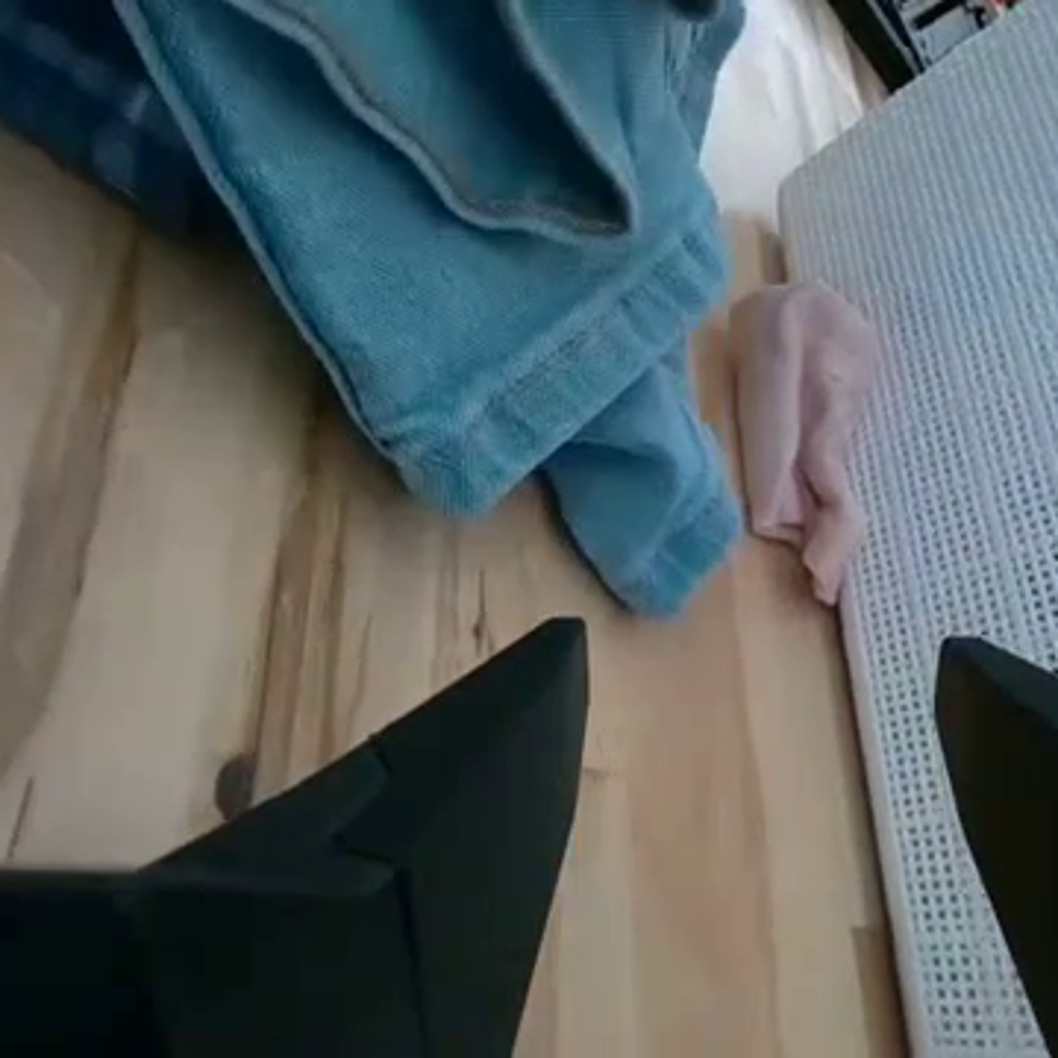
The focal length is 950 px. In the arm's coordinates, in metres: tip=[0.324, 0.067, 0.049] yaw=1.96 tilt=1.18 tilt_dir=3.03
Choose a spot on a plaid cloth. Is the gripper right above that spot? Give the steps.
Plaid cloth: pixel (39, 57)
Where the gripper would land: (398, 815)
Gap right in the image ~ -0.087 m
Gap up in the image ~ 0.084 m
Image right, in the arm's axes = (cos(yaw), sin(yaw)) = (cos(1.96), sin(1.96)) = (-0.379, 0.925)
Image up, in the arm's axes = (-sin(yaw), cos(yaw)) = (-0.925, -0.379)
Move = gap right * image right + gap up * image up = -0.087 * (-0.379, 0.925) + 0.084 * (-0.925, -0.379) = (-0.045, -0.112) m
Goal = tip + move = (0.324, 0.067) + (-0.045, -0.112) = (0.279, -0.045) m
Distance to move = sqrt((-0.045)**2 + (-0.112)**2) = 0.121 m
Lined up (within 0.02 m)? 0.121 >= 0.02, so no
